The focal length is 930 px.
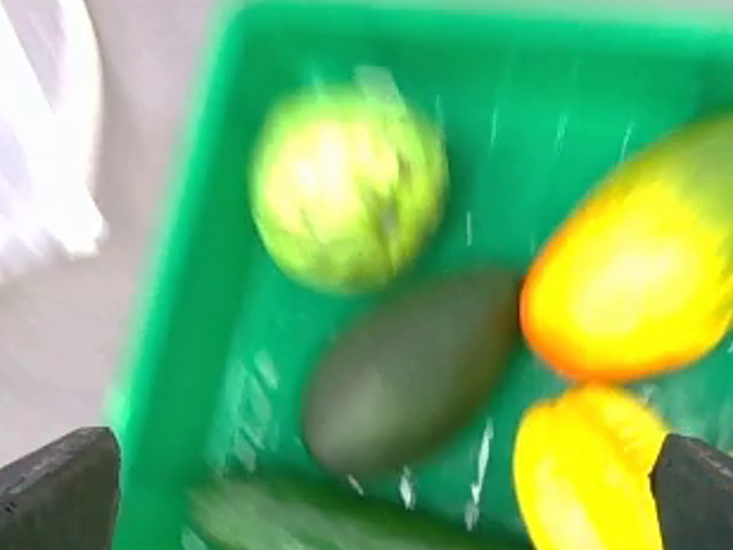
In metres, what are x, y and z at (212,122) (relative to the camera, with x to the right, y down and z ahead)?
(-0.062, -0.061, 0.382)

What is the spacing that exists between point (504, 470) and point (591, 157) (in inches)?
5.25

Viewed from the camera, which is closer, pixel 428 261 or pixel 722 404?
pixel 722 404

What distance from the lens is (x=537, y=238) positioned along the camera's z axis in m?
0.385

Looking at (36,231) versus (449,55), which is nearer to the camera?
(449,55)

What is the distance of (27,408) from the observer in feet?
1.499

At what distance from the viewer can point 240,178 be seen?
39.5 cm

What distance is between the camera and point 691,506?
0.421 ft

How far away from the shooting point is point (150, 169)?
469 mm

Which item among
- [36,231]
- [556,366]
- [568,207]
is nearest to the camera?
[556,366]

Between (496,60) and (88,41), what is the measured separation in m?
0.248

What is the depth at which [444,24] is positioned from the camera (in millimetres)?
353

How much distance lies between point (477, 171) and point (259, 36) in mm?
106

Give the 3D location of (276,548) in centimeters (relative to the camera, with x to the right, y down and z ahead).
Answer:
(-3.4, 10.2, 34.1)

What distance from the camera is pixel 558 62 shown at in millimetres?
347

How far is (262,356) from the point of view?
40.7 cm

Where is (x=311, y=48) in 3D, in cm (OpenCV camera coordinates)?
(-2.2, -9.3, 39.5)

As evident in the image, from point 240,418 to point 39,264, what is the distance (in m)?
0.152

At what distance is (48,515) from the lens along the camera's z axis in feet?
0.393

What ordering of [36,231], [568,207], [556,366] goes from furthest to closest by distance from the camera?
[36,231] → [568,207] → [556,366]

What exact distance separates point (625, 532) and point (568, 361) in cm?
6.3

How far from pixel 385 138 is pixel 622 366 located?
120 millimetres

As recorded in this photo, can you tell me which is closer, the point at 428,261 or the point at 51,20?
the point at 428,261
